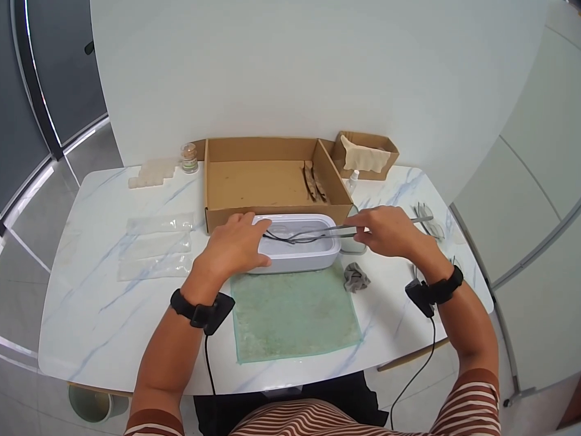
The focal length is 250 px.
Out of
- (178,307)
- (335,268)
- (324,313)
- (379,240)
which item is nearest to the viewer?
(178,307)

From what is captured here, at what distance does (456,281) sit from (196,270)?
388mm

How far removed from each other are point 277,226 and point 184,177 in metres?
0.314

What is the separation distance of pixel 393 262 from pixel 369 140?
384 millimetres

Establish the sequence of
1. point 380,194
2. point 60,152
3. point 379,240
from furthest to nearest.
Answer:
1. point 60,152
2. point 380,194
3. point 379,240

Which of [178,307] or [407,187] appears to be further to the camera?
[407,187]

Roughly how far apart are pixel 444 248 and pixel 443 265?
0.379m

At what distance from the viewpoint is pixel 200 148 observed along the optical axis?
62.9 cm

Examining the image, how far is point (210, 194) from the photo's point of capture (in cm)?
61.7

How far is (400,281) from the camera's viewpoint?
0.551 metres

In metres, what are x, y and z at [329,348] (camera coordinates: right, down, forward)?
(0.079, 0.243, 0.423)

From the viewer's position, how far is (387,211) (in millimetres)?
388

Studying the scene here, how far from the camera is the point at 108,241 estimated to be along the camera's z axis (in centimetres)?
46.6

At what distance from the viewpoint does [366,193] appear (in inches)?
28.91

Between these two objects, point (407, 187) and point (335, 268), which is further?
point (407, 187)

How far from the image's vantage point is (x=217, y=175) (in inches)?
25.65

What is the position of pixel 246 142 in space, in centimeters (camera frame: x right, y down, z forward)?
(-12.6, -22.3, 70.8)

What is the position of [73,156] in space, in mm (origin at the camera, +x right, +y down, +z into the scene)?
(-2038, -627, 1654)

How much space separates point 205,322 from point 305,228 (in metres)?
0.284

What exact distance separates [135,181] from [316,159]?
516 mm

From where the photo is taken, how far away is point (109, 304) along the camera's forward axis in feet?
1.278

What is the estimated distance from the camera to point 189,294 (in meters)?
0.308

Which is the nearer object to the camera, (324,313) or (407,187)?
(324,313)
